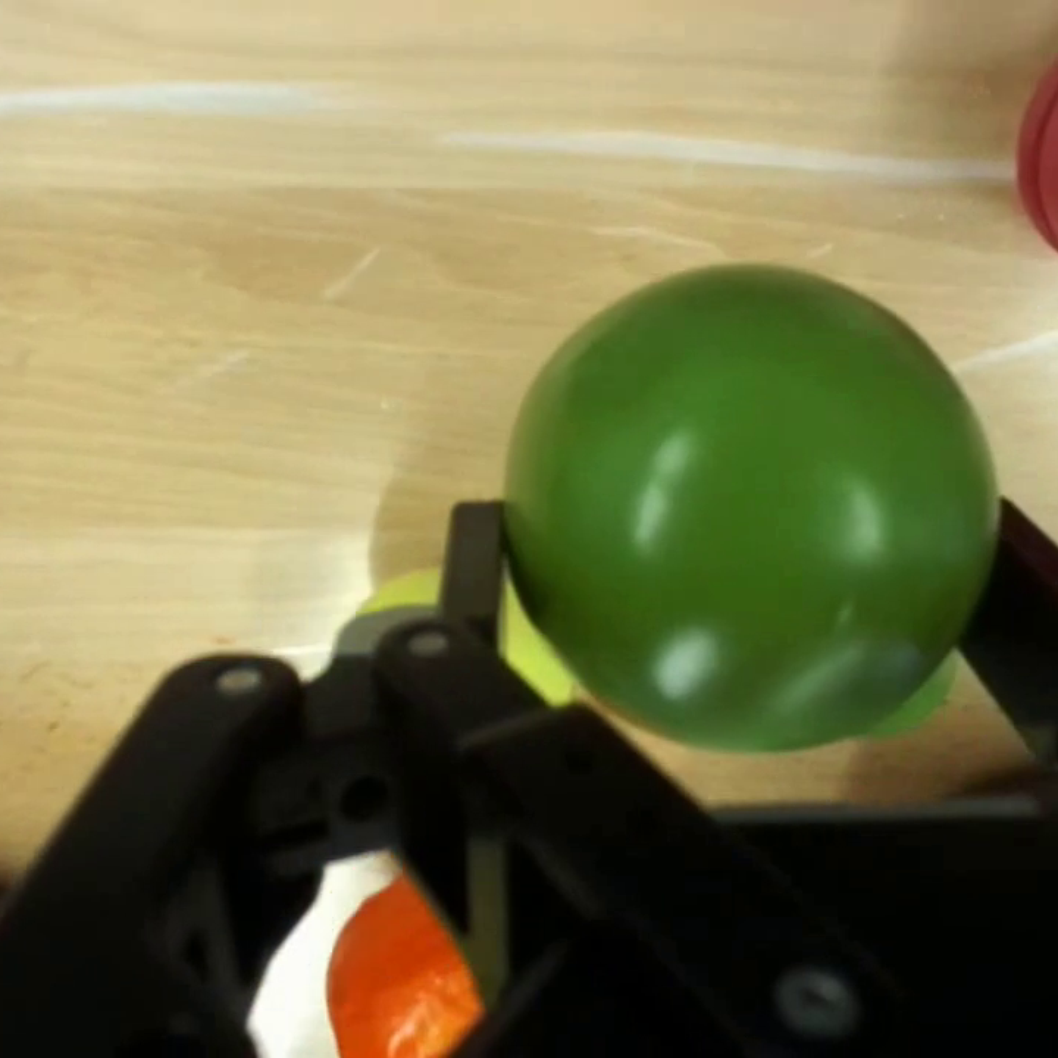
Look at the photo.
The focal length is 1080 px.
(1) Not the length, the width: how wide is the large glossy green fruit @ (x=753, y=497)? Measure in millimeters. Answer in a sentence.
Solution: The width across the large glossy green fruit @ (x=753, y=497) works out to 64 mm.
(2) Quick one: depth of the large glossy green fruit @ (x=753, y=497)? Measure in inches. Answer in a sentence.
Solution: Seen from the camera, the large glossy green fruit @ (x=753, y=497) lies at a depth of 5.0 in.
